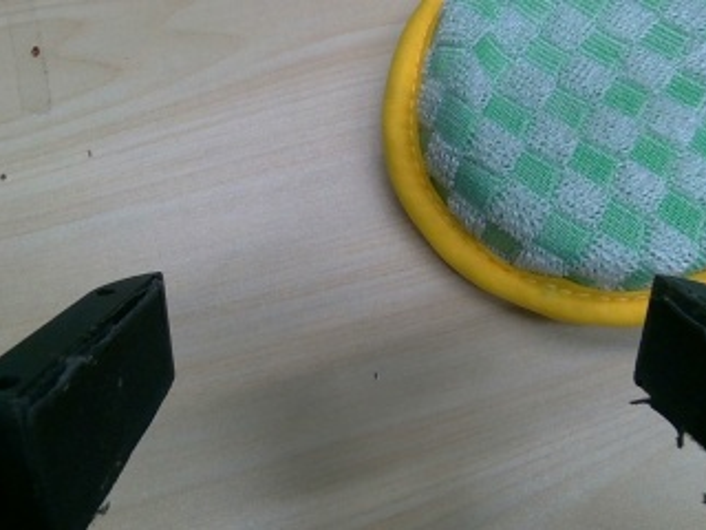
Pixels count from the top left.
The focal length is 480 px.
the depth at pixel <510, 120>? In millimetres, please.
Around 121 mm
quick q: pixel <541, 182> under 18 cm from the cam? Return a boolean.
True
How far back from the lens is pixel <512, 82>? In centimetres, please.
Around 12.3 cm
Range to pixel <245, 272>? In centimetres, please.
Around 14.2 cm
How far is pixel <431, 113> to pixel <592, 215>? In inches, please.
Around 1.9 in
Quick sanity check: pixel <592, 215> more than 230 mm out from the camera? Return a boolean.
False
